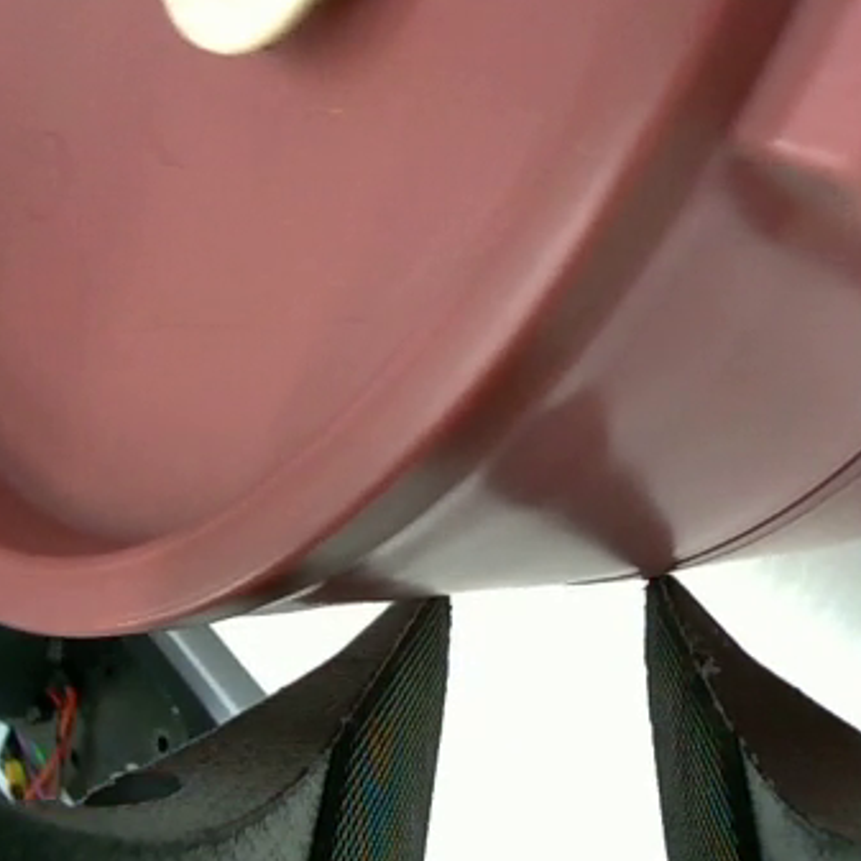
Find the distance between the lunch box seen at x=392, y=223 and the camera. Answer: Approximately 0.074m.
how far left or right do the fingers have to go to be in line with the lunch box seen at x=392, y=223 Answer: From here, 0.009m to the left.
